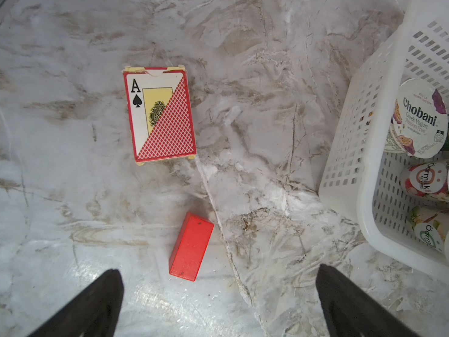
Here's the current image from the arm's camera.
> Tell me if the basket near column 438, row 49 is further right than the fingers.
Yes
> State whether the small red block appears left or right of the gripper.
Left
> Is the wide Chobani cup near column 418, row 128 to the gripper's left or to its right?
Right
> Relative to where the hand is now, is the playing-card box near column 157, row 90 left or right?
Left
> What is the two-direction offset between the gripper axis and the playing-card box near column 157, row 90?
0.067 m to the left and 0.054 m up
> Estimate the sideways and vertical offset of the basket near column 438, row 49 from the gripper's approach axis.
0.249 m to the right and 0.091 m up
